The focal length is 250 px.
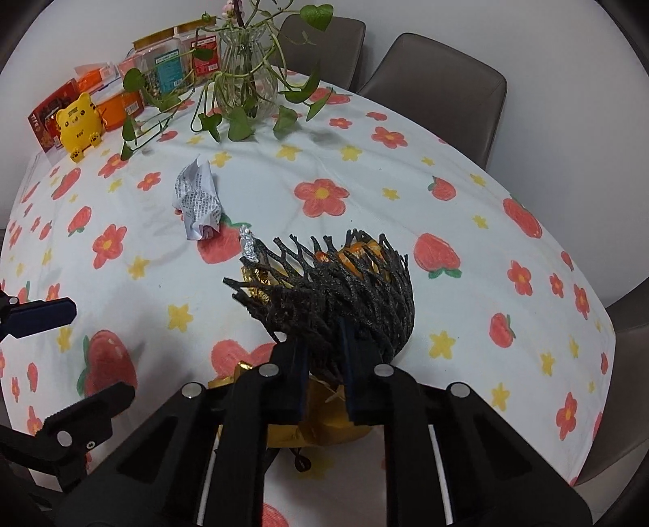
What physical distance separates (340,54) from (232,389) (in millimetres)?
972

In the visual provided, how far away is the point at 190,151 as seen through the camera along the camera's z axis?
27.6cm

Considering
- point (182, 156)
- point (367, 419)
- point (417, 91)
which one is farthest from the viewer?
point (417, 91)

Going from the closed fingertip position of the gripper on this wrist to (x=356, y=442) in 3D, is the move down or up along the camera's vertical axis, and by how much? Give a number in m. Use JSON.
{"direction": "down", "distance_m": 0.087}

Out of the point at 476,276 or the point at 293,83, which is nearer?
the point at 476,276

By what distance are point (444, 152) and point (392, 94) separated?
1.605 ft

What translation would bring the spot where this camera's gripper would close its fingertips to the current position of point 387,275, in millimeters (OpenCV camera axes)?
(36, -28, 14)

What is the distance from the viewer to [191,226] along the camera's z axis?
189mm

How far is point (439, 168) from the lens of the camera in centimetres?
29.2

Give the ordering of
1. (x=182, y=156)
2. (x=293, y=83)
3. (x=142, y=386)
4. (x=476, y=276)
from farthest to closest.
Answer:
(x=293, y=83)
(x=182, y=156)
(x=476, y=276)
(x=142, y=386)

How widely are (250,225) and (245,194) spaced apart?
0.135 ft

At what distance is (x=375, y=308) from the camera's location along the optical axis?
128 mm

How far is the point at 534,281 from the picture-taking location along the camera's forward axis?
8.46 inches

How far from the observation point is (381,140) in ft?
1.018

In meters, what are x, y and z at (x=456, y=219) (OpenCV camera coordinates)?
(0.147, -0.045, 0.247)

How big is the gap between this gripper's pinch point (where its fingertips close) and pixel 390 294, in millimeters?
41

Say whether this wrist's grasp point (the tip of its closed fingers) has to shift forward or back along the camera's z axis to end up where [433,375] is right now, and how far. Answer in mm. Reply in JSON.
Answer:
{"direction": "forward", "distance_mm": 34}

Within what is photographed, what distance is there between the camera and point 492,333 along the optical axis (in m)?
0.182

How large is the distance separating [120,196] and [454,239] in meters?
0.397

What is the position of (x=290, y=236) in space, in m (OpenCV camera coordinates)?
(-0.029, -0.021, 0.215)

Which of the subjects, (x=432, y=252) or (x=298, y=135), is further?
(x=298, y=135)

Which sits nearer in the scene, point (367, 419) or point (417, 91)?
point (367, 419)

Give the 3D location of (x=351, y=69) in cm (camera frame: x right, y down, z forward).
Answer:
(9.3, -65.9, 67.1)

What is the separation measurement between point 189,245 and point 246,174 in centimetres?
10.1

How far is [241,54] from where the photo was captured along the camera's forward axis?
0.769 feet

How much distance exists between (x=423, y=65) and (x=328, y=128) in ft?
1.834

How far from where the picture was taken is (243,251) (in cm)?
19.3
